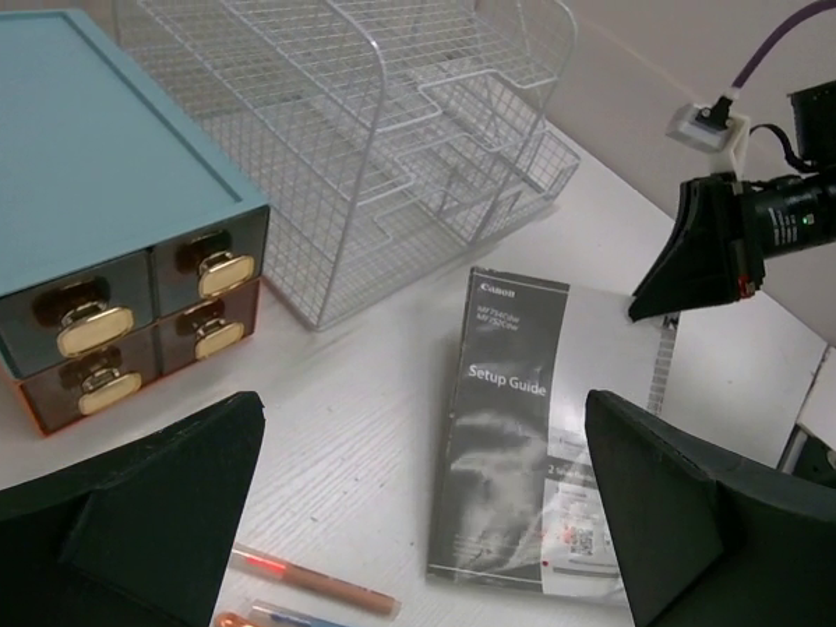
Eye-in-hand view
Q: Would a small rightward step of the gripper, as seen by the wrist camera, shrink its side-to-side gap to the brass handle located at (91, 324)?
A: no
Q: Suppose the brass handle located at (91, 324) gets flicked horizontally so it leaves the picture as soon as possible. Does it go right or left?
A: left
